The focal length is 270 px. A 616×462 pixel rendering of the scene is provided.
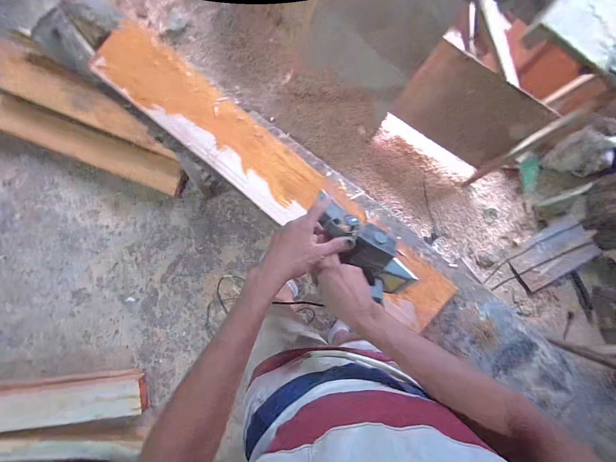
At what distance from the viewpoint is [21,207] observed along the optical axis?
1.391 metres

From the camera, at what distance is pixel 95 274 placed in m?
1.379

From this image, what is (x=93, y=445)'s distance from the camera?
153.5 centimetres

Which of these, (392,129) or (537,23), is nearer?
(537,23)

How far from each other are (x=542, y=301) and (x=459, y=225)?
585 mm

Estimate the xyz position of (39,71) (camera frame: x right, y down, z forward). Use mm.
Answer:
(-1335, -795, 1351)

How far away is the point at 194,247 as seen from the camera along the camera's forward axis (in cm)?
138.1

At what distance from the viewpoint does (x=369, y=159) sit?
52.66 inches

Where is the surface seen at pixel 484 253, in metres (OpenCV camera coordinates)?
(0.894, 0.112, 1.374)

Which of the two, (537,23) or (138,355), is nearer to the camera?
(537,23)

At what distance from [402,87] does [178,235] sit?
125.0 centimetres

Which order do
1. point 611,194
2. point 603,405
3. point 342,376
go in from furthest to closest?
point 611,194 → point 603,405 → point 342,376

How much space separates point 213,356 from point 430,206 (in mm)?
1290

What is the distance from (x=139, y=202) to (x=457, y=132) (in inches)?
62.43

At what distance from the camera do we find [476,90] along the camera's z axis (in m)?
1.069

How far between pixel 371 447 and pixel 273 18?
1680 mm

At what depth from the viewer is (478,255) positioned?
4.501 feet

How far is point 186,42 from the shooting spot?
4.639ft

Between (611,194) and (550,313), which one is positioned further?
(550,313)

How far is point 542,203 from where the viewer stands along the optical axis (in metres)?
1.327

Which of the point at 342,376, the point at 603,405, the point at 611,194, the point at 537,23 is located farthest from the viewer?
the point at 611,194

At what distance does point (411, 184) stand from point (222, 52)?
119.6cm

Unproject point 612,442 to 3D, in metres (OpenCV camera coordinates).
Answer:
(0.770, 0.533, 0.684)
